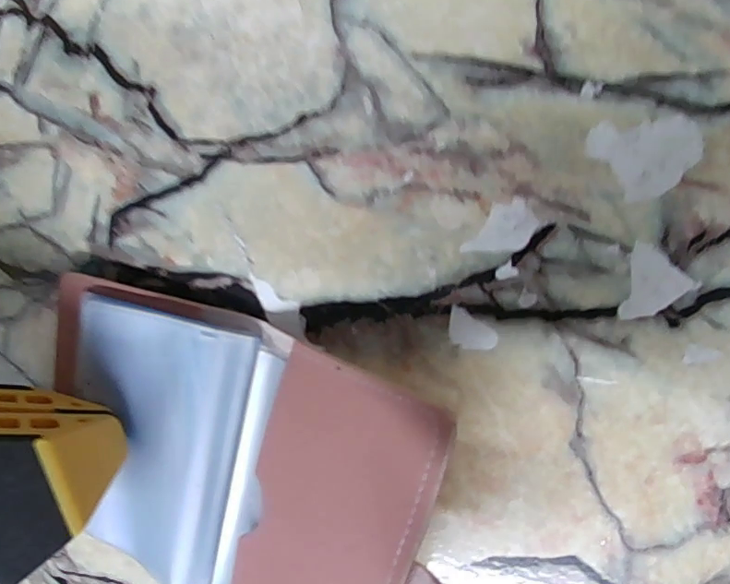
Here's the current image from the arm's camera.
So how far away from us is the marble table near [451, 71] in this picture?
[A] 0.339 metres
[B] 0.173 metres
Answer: [B] 0.173 metres
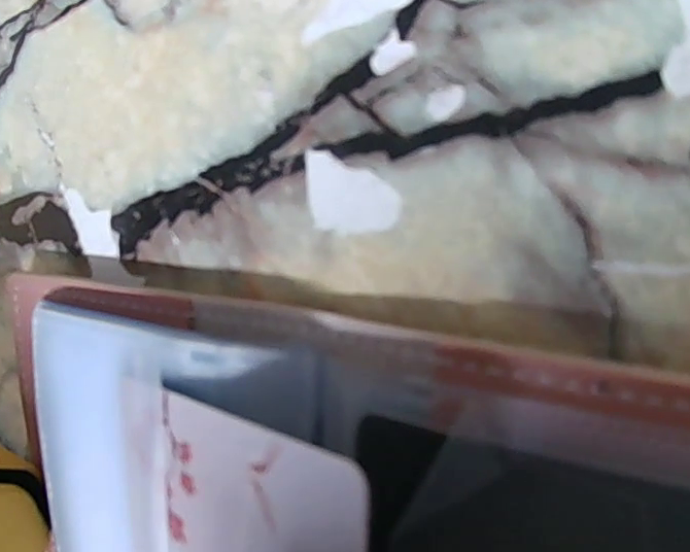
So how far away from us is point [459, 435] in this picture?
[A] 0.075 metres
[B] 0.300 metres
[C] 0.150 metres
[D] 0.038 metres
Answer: [A] 0.075 metres
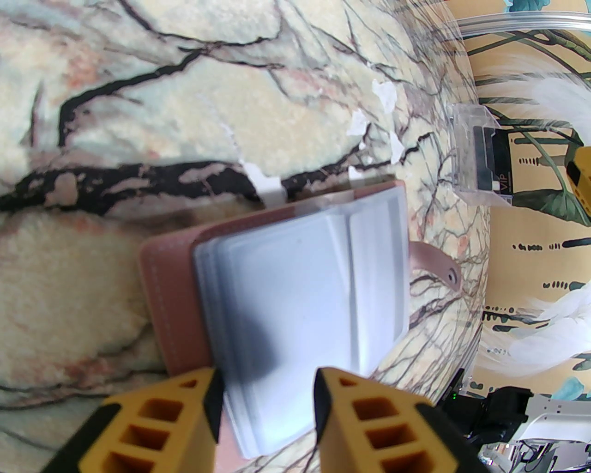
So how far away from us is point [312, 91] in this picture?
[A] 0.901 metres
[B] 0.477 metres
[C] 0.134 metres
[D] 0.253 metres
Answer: [C] 0.134 metres
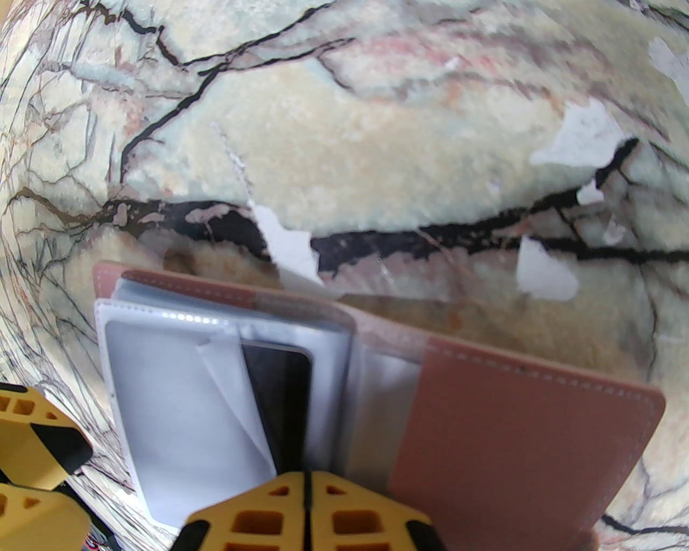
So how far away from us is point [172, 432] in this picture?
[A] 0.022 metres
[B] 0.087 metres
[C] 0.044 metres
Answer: [B] 0.087 metres
